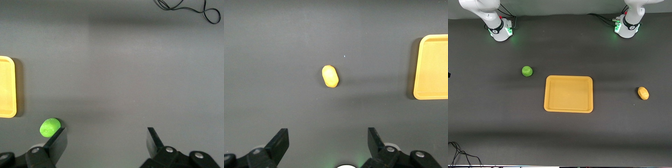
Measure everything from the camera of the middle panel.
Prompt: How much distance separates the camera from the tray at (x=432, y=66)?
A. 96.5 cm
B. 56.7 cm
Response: B

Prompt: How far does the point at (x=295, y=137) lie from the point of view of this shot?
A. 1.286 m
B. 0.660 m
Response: B

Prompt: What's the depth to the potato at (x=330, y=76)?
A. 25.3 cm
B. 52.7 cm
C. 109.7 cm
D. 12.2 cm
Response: B

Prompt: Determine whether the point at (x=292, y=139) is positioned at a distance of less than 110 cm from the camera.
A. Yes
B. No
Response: A

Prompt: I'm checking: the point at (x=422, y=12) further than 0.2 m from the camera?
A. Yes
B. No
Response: A

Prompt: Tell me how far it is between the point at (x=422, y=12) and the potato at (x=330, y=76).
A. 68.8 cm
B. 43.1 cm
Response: B

